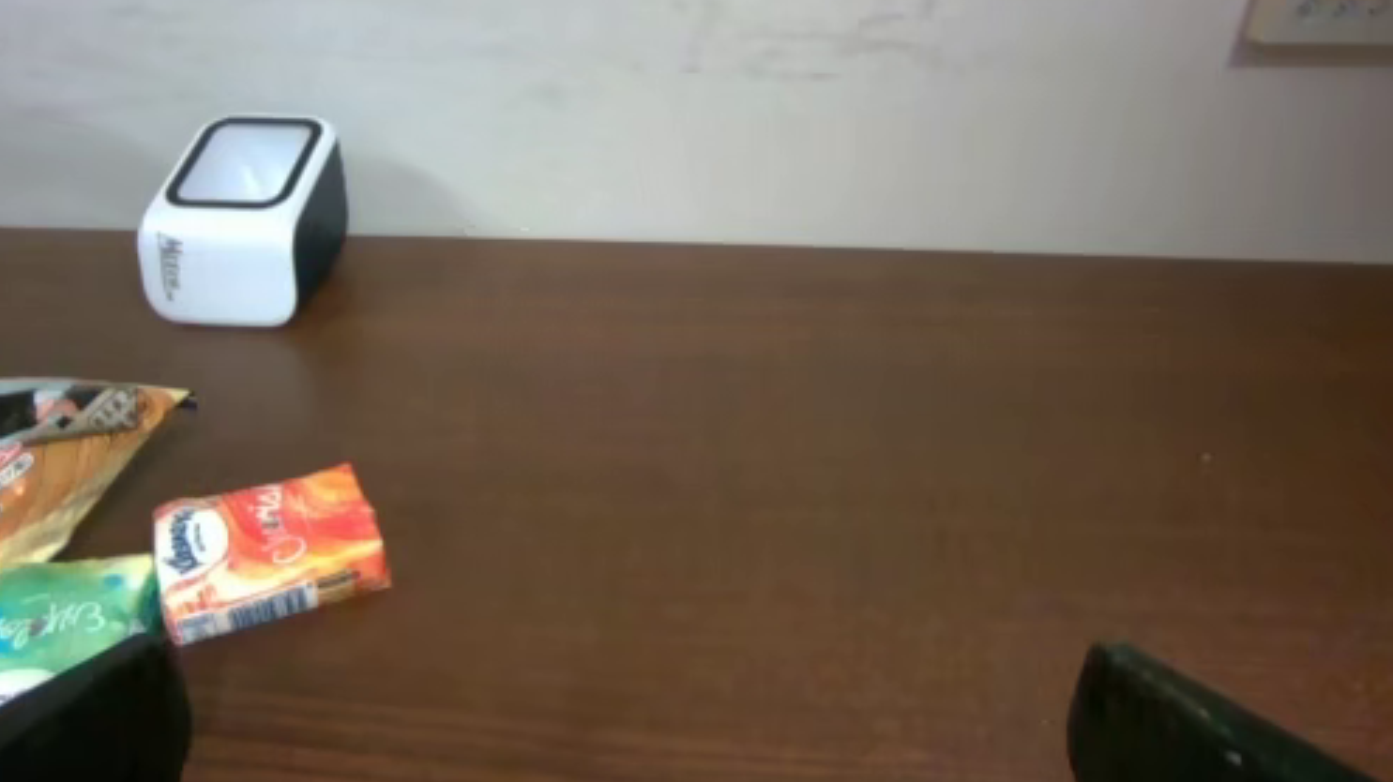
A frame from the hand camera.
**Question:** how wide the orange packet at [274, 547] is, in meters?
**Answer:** The orange packet at [274, 547]: about 0.048 meters.

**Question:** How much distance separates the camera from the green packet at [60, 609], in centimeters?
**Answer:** That's 29.0 centimeters.

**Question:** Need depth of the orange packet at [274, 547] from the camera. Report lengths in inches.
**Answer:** 12.7 inches from the camera.

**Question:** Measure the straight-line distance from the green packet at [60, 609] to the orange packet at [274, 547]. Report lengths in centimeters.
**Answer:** 6.7 centimeters or so.

